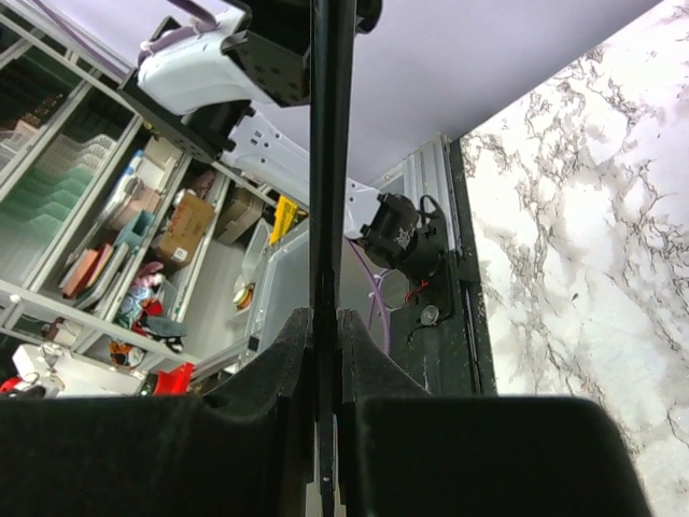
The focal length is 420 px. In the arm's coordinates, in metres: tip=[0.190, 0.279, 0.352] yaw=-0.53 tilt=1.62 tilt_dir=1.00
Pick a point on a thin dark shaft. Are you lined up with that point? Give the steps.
Thin dark shaft: pixel (331, 15)
Where the gripper would land if it went straight down: (644, 502)
Gap right in the image: about 0.070 m (measured in the arm's xy plane; from this camera angle, the point appears left of the landing spot)
Gap up in the image: about -0.007 m (measured in the arm's xy plane; from this camera angle, the point appears above the landing spot)
Image right, in the arm's axes = (cos(yaw), sin(yaw)) = (cos(-0.53), sin(-0.53)) = (0.863, -0.506)
Image up, in the arm's axes = (-sin(yaw), cos(yaw)) = (0.506, 0.863)
Move = gap right * image right + gap up * image up = 0.070 * (0.863, -0.506) + (-0.007) * (0.506, 0.863) = (0.057, -0.041) m
Target = tip + move = (0.190, 0.279) + (0.057, -0.041) = (0.247, 0.238) m
Distance to move = sqrt(0.057^2 + (-0.041)^2) = 0.070 m
Lined up (within 0.02 m)? 0.070 >= 0.02, so no
